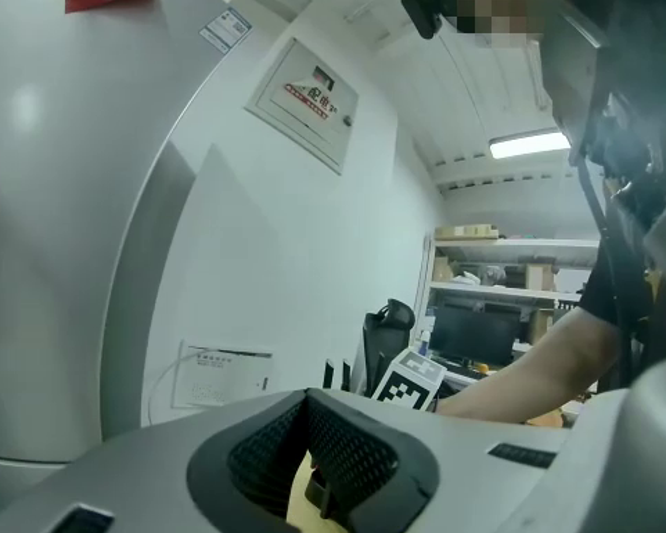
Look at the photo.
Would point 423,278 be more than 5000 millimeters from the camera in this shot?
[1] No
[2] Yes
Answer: [1] No
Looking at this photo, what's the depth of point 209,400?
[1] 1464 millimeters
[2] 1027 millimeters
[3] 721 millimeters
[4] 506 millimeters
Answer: [4] 506 millimeters
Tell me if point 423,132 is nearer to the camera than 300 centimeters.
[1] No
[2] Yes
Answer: [2] Yes
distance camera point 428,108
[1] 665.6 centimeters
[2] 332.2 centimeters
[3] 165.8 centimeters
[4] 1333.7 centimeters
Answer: [3] 165.8 centimeters
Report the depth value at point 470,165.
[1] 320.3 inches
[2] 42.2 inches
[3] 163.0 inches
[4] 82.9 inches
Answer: [4] 82.9 inches
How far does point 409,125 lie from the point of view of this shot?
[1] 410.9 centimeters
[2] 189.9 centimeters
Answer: [2] 189.9 centimeters
